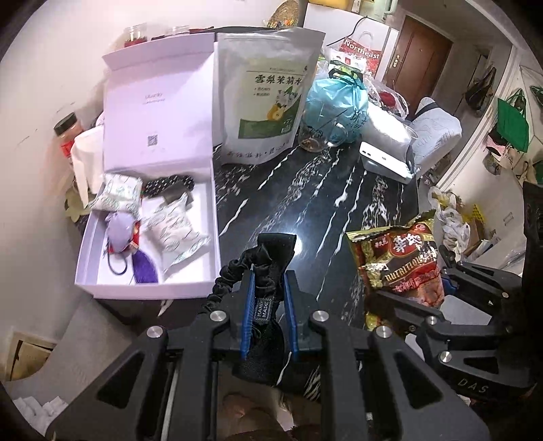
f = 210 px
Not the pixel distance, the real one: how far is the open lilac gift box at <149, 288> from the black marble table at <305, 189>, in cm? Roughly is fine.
36

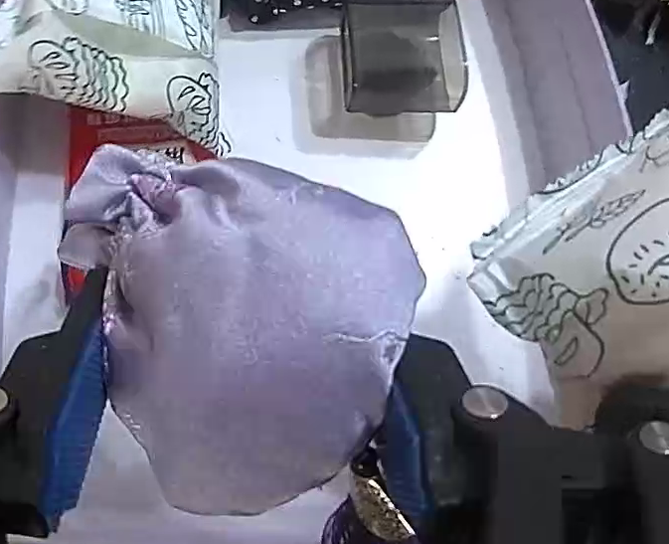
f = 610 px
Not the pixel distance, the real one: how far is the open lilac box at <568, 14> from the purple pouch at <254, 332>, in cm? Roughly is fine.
22

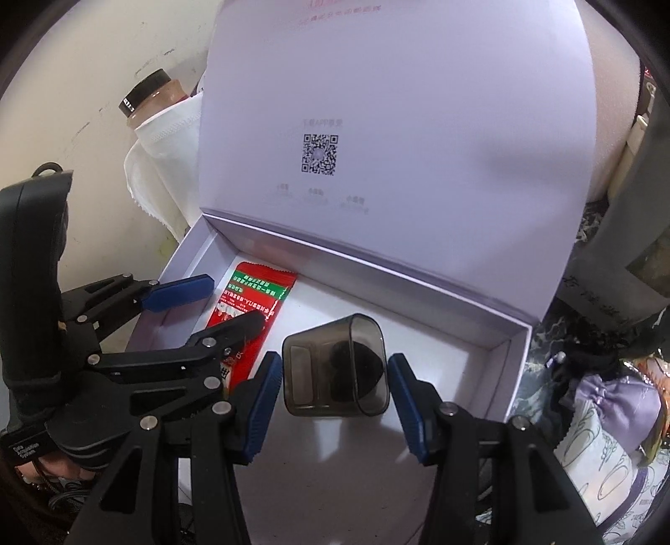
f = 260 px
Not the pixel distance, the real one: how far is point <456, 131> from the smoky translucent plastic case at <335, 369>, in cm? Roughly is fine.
11

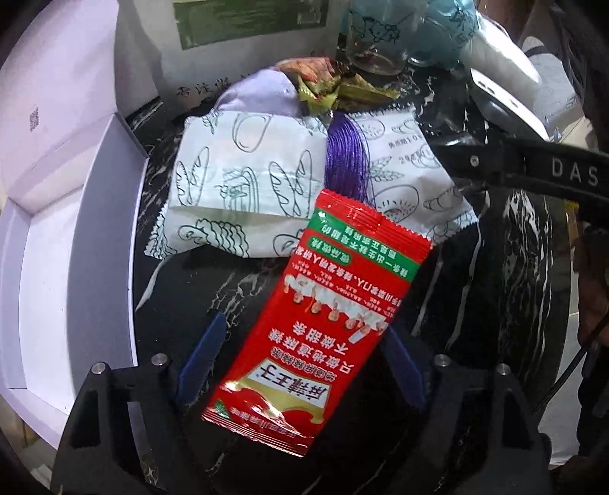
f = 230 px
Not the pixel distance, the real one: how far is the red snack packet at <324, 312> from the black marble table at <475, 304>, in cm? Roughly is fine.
11

